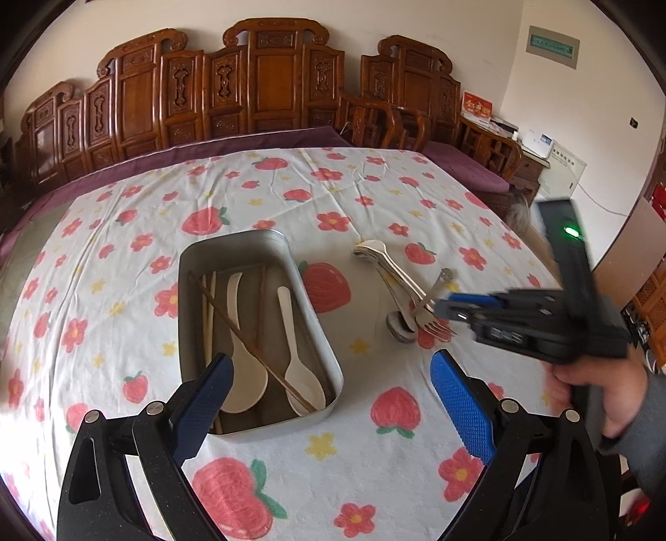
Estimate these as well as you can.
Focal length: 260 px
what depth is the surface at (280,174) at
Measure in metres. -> approximately 0.497m
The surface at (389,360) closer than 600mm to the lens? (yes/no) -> yes
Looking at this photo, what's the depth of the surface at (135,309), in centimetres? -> approximately 24.7cm
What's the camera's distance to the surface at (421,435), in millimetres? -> approximately 199mm
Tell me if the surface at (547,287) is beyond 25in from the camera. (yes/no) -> no
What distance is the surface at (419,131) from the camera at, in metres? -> approximately 0.762m
